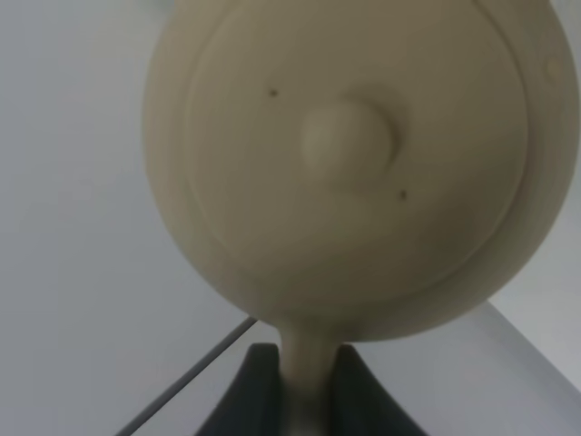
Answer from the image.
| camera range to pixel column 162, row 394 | 11.3 in |
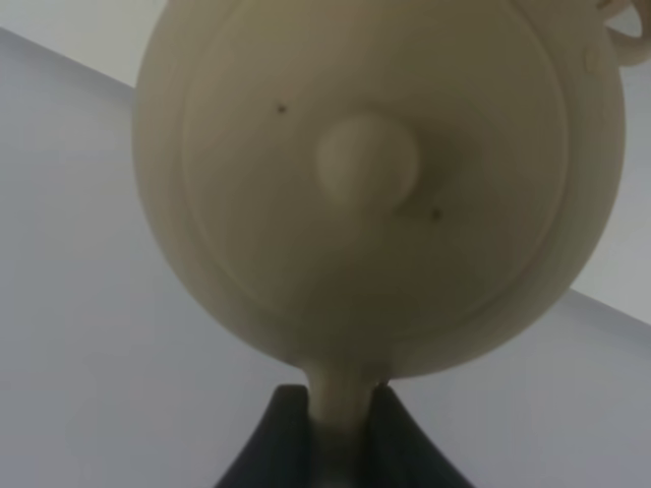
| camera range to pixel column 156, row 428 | 14.0 in |
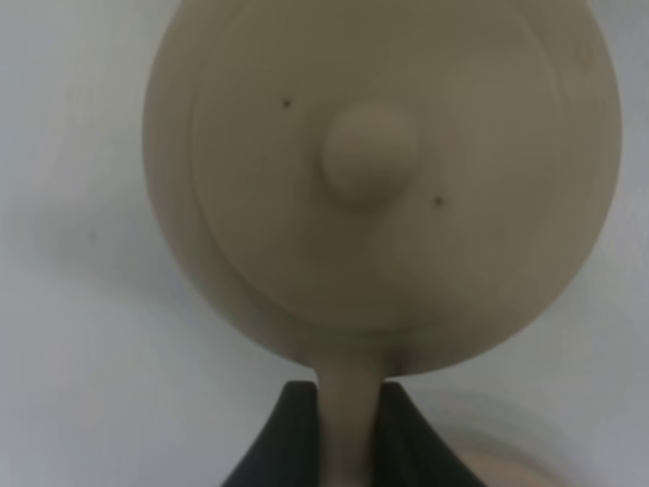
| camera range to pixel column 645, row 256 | 6.9 in |
